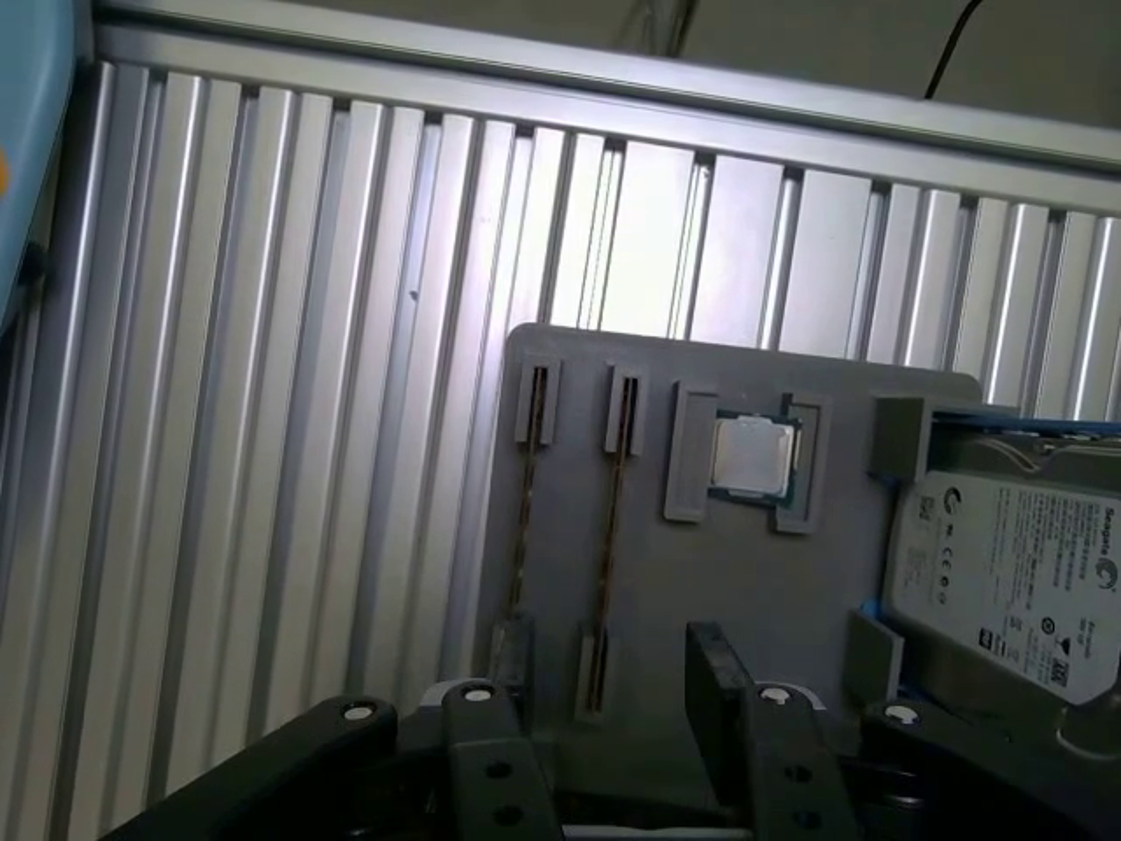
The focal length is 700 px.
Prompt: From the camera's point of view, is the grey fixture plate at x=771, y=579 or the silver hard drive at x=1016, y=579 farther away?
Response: My answer is the grey fixture plate.

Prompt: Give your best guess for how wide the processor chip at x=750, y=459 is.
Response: Best guess: 3 centimetres.

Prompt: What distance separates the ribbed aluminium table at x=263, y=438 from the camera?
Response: Somewhere near 30 centimetres.

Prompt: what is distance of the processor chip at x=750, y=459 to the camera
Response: It's 29 centimetres away.

